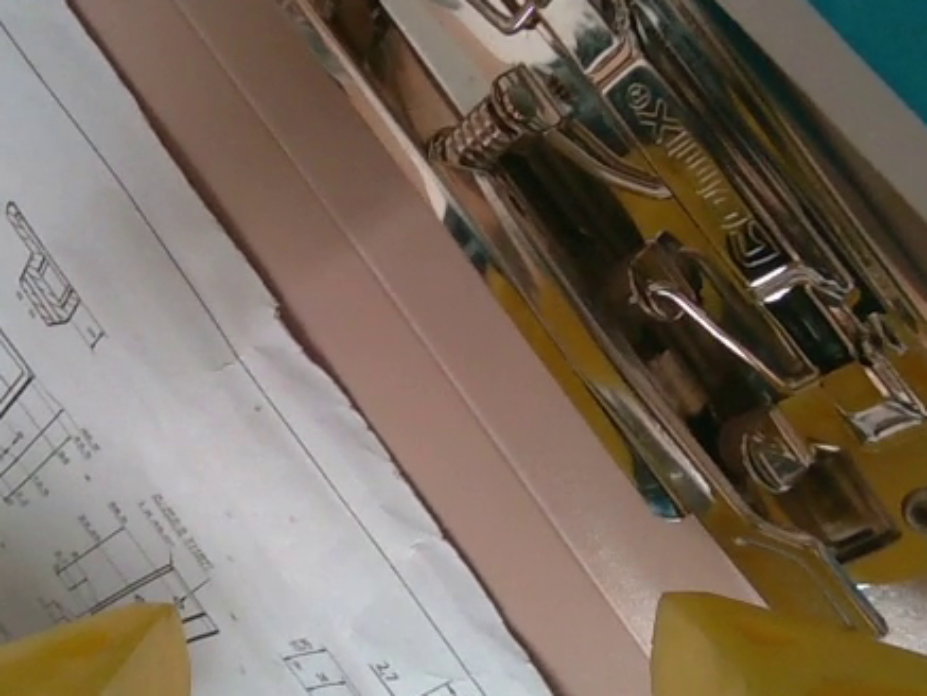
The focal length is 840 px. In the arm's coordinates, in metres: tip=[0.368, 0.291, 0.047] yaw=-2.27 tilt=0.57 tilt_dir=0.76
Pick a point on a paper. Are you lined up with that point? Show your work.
Paper: pixel (39, 378)
Where the gripper would land: (532, 508)
Gap right in the picture ~ -0.108 m
Gap up in the picture ~ -0.005 m (measured in the arm's xy plane; from this camera angle, the point appears above the landing spot)
Picture right, in the arm's axes = (cos(yaw), sin(yaw)) = (cos(-2.27), sin(-2.27)) = (-0.644, -0.765)
Picture up, in the arm's axes = (-sin(yaw), cos(yaw)) = (0.765, -0.644)
Move = gap right * picture right + gap up * picture up = -0.108 * (-0.644, -0.765) + (-0.005) * (0.765, -0.644) = (0.066, 0.086) m
Target = tip + move = (0.368, 0.291) + (0.066, 0.086) = (0.434, 0.377) m
Length of the move = sqrt(0.066**2 + 0.086**2) = 0.108 m
Lined up (within 0.02 m)? 0.108 >= 0.02, so no
